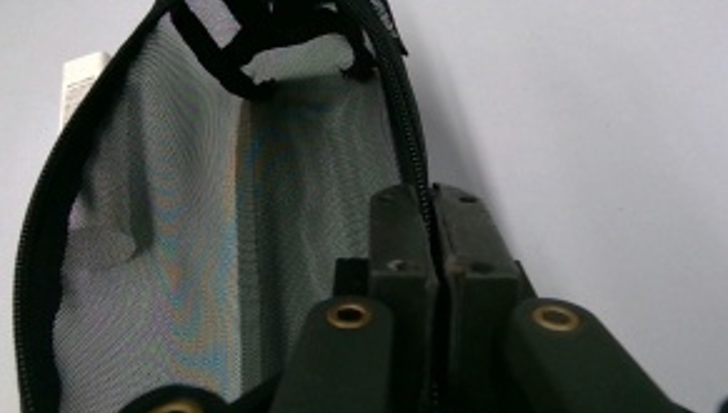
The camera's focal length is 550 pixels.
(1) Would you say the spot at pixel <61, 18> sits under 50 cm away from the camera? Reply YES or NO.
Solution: YES
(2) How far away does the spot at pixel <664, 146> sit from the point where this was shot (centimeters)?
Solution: 18.0 cm
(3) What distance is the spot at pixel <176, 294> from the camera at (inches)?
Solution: 7.0 in
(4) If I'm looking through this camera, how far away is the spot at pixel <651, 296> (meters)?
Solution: 0.159 m
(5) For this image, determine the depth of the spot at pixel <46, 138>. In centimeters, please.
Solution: 23.2 cm
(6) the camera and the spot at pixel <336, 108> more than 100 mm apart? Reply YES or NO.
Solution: YES
